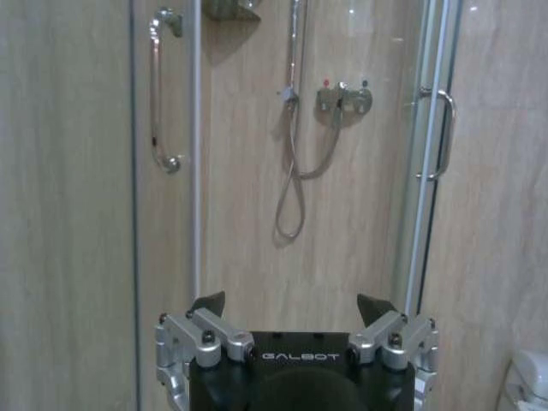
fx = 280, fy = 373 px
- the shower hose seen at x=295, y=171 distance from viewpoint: 45.6 in
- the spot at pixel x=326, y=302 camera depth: 46.1 in
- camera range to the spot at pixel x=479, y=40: 37.2 in
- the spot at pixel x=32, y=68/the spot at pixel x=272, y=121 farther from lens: The spot at pixel x=272, y=121
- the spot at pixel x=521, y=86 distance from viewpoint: 36.6 in
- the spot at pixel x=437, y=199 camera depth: 39.6 in
